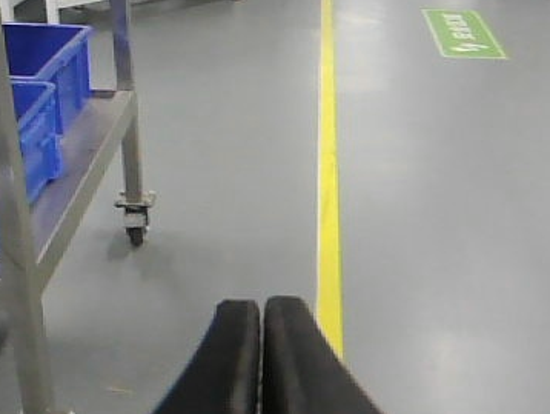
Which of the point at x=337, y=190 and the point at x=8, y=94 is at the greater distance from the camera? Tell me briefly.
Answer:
The point at x=337, y=190, by depth.
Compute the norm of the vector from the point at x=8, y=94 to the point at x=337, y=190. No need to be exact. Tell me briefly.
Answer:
1.3 m
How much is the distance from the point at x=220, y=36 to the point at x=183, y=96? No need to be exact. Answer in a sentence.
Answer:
That's roughly 0.7 m.
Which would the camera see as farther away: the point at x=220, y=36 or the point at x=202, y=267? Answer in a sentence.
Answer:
It's the point at x=220, y=36.
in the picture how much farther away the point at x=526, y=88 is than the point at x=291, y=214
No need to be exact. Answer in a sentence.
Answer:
That's about 0.9 m.
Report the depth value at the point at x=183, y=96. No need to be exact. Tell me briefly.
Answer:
Approximately 2.7 m.
